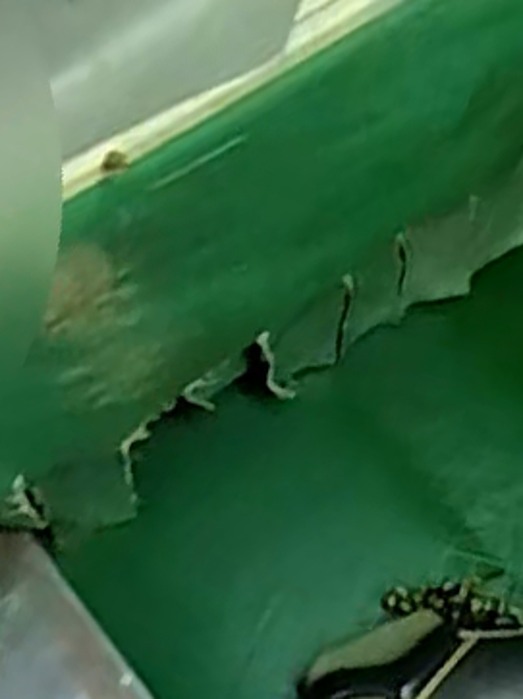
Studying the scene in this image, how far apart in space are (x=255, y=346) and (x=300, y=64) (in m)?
0.247

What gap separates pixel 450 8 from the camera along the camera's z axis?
0.718 m

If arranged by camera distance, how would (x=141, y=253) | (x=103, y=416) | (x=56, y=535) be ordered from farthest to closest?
(x=56, y=535), (x=103, y=416), (x=141, y=253)

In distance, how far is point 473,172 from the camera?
33.81 inches

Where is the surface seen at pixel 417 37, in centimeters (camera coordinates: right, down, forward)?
(9.8, -19.5, 71.4)

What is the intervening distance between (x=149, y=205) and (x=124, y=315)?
77 mm

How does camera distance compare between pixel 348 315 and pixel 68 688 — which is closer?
pixel 68 688

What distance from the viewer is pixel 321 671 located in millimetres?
763

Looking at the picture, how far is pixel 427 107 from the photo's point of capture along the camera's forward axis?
0.770m

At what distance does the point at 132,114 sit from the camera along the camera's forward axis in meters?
0.588

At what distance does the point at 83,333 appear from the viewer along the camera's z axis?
2.196 ft

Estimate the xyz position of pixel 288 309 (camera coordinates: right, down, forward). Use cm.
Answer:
(1.9, -2.9, 82.2)

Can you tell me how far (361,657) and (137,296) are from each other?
287mm

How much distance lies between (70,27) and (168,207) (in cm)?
13.8

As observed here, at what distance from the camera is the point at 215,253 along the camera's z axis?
2.336 ft

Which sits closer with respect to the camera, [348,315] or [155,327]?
[155,327]

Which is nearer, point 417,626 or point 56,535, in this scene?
point 417,626

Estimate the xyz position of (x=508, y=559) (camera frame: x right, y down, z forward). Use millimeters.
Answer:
(180, 153, 836)

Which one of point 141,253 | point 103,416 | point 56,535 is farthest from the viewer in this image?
point 56,535

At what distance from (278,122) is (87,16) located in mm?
160

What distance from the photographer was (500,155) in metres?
0.870

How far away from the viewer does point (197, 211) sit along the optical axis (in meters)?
0.672

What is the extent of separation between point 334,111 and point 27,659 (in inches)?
15.98
